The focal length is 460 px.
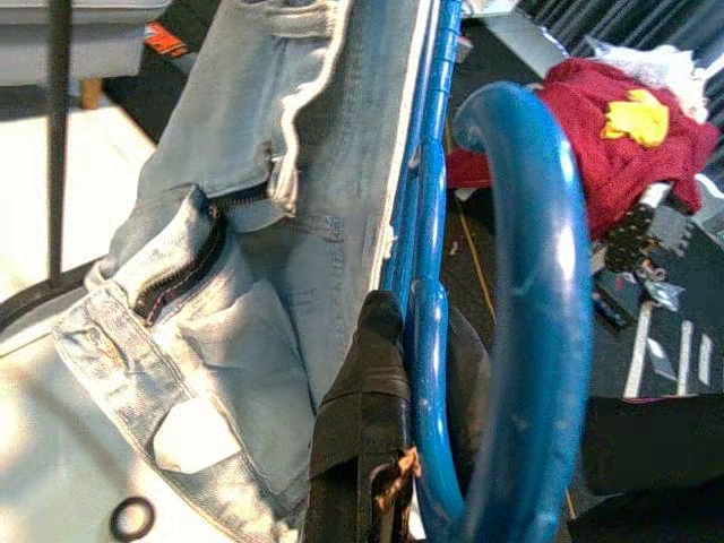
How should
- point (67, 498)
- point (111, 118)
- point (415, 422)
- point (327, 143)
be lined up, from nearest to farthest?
point (415, 422)
point (327, 143)
point (67, 498)
point (111, 118)

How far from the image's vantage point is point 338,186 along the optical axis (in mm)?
183

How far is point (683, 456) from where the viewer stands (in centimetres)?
40.2

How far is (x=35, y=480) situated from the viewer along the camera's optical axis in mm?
656

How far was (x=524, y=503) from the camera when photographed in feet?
0.231

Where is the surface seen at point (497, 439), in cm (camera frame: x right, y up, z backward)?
(2.2, -2.7, -7.3)

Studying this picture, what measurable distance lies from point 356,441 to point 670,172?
136.1 centimetres

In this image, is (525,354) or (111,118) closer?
(525,354)

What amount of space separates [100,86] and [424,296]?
1.187 m

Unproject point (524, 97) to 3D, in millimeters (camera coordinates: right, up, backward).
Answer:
(25, 26, -69)

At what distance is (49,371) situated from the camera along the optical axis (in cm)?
73.2

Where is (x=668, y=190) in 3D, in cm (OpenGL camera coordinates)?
(77.5, 19.6, -115.6)

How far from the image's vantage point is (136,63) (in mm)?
952

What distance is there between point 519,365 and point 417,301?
19 mm

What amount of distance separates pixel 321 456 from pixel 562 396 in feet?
0.124

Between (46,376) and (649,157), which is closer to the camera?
(46,376)

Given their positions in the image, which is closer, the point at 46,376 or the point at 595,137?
the point at 46,376

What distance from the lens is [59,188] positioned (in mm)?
560

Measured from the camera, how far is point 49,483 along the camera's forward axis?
2.166ft

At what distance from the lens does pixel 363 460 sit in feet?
0.216

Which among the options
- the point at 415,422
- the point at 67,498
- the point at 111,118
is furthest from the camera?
the point at 111,118

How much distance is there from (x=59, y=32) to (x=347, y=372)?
0.478 metres

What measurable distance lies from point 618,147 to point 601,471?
1.005 metres
